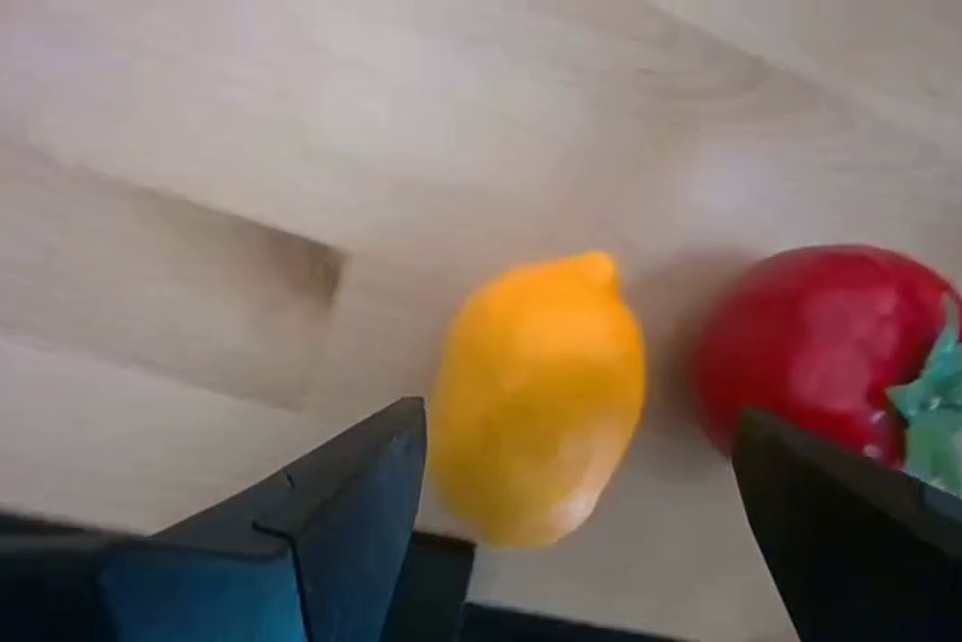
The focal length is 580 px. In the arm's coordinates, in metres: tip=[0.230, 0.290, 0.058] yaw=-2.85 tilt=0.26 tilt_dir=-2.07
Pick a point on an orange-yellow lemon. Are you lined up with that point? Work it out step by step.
Orange-yellow lemon: pixel (538, 419)
Spot straight below the gripper: (561, 389)
Offset right in the picture ~ -0.005 m
Offset up in the picture ~ -0.008 m
Picture right, in the arm's axes = (cos(yaw), sin(yaw)) = (cos(-2.85), sin(-2.85)) = (-0.958, -0.287)
Picture up, in the arm's axes = (-sin(yaw), cos(yaw)) = (0.287, -0.958)
Move = offset right * picture right + offset up * picture up = -0.005 * (-0.958, -0.287) + (-0.008) * (0.287, -0.958) = (0.002, 0.009) m
Goal = tip + move = (0.230, 0.290) + (0.002, 0.009) = (0.232, 0.299) m
Distance to move = sqrt(0.002**2 + 0.009**2) = 0.009 m
Lined up (within 0.02 m)? 0.009 < 0.02, so yes
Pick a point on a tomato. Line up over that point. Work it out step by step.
Tomato: pixel (823, 348)
Spot straight below the gripper: (561, 389)
Offset right in the picture ~ 0.061 m
Offset up in the picture ~ 0.008 m
Picture right, in the arm's axes = (cos(yaw), sin(yaw)) = (cos(-2.85), sin(-2.85)) = (-0.958, -0.287)
Picture up, in the arm's axes = (-sin(yaw), cos(yaw)) = (0.287, -0.958)
Move = offset right * picture right + offset up * picture up = 0.061 * (-0.958, -0.287) + 0.008 * (0.287, -0.958) = (-0.056, -0.025) m
Goal = tip + move = (0.230, 0.290) + (-0.056, -0.025) = (0.174, 0.265) m
Distance to move = sqrt((-0.056)**2 + (-0.025)**2) = 0.061 m
Already lined up (within 0.02 m)? 0.061 >= 0.02, so no
